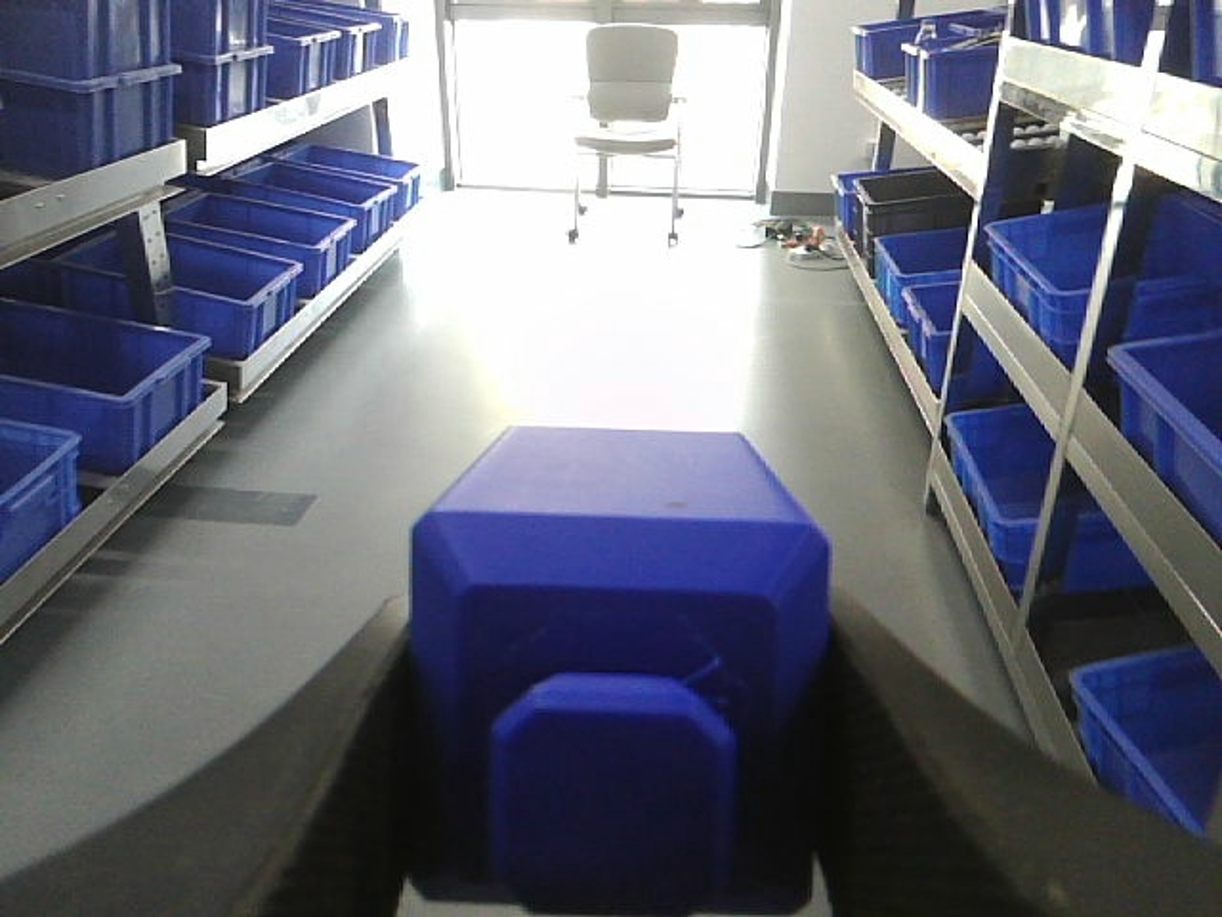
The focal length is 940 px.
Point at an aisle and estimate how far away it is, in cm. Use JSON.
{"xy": [493, 325], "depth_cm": 321.2}
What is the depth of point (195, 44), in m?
2.008
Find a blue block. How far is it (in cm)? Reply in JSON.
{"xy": [631, 553], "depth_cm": 9.5}
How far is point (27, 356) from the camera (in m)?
2.019
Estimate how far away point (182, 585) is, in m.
1.832
